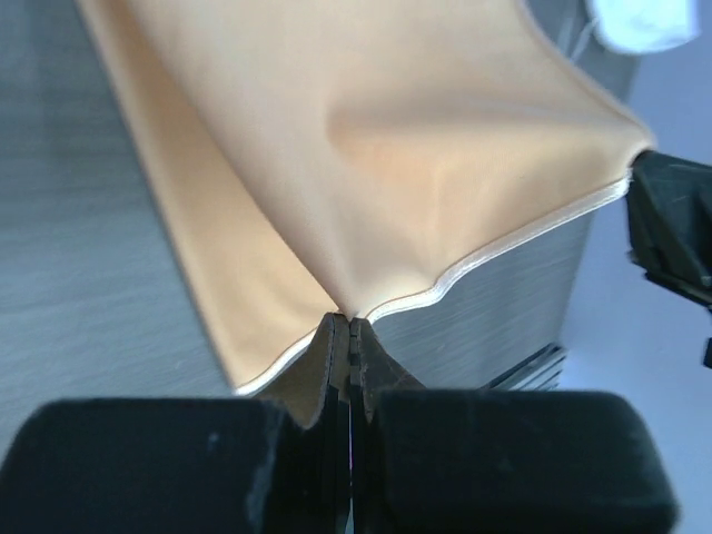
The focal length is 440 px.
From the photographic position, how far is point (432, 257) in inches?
6.68

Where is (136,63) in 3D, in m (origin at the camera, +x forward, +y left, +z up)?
(0.191, 0.097, 0.091)

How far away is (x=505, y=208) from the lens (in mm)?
185

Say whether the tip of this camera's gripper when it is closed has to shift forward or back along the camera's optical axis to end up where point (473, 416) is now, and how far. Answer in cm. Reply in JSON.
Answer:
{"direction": "back", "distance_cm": 11.6}

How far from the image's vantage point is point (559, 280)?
2.123 ft

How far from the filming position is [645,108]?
0.62 meters

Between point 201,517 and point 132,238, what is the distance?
21.3cm

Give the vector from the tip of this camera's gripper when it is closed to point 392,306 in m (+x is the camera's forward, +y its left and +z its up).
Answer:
(0.011, -0.016, 0.005)

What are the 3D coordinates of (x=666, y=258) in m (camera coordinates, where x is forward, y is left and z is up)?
(0.249, -0.178, 0.006)

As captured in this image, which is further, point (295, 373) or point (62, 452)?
point (295, 373)

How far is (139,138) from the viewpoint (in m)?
0.20

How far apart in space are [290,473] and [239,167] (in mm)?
144

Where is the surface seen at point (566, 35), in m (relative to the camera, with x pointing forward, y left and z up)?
(0.433, -0.210, 0.235)

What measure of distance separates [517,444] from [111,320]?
0.23 meters

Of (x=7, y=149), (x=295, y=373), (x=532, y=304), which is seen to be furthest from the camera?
(x=532, y=304)

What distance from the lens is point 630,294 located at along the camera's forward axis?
0.68m

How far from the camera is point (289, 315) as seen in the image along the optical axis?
290mm

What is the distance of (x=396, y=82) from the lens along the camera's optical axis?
0.22 meters

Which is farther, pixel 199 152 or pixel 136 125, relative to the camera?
pixel 199 152

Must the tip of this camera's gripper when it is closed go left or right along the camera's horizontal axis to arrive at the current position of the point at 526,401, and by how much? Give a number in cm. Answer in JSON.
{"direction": "right", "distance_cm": 1.7}

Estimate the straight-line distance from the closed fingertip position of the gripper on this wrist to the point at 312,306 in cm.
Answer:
15.3

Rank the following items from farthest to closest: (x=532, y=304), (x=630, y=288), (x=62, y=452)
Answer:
(x=630, y=288), (x=532, y=304), (x=62, y=452)

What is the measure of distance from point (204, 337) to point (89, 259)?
0.08m

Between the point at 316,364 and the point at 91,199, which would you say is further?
the point at 91,199

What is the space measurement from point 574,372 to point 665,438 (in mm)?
162

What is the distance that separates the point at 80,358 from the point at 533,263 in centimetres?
50.6

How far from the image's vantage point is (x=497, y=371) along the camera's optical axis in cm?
59.7
